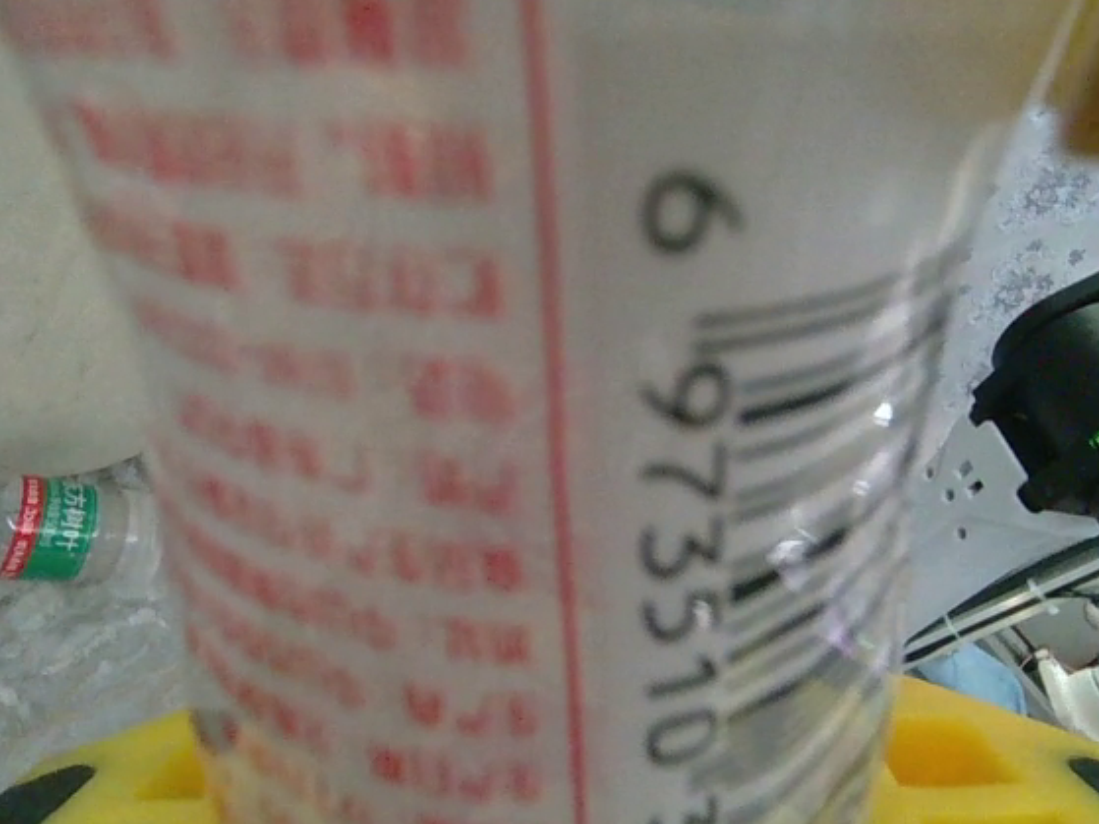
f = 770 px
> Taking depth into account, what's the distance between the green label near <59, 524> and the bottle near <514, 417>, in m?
0.321 m or so.
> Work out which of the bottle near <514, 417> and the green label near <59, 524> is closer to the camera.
The bottle sits closer.
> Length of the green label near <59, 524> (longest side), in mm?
Roughly 39 mm.
